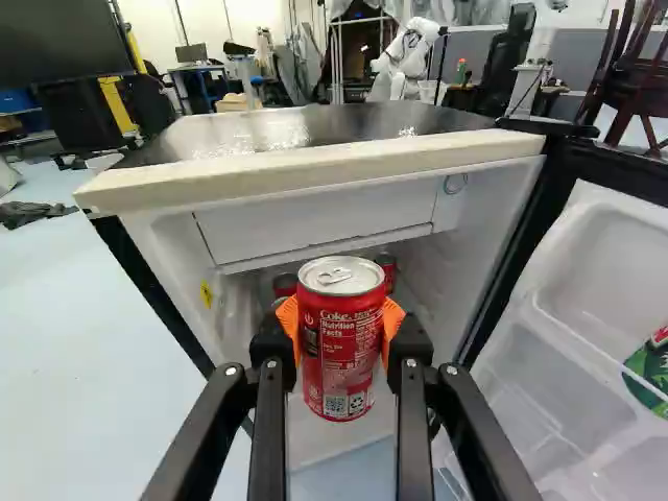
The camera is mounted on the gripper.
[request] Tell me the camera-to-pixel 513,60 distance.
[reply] 1.77 m
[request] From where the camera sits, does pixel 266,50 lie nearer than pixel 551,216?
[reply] no
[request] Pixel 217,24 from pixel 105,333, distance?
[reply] 6.89 m
